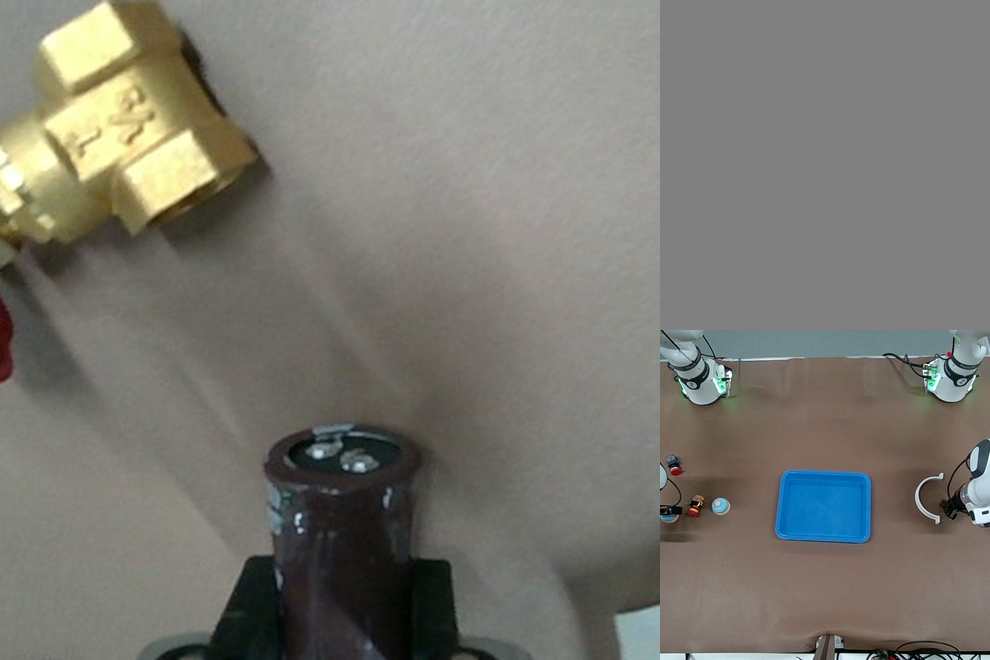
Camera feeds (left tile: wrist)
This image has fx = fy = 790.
Looking through the camera, the dark brown electrolytic capacitor at column 341, row 593 is about 14 centimeters away.
Looking through the camera, the spot at pixel column 11, row 247 is about 15 centimeters away.
Looking through the camera, the spot at pixel column 477, row 192 is about 15 centimeters away.
Looking through the camera, the spot at pixel column 439, row 398 is about 16 centimeters away.
Looking through the camera, the spot at pixel column 19, row 579 is about 19 centimeters away.
Looking through the camera, the spot at pixel column 412, row 357 is about 16 centimeters away.
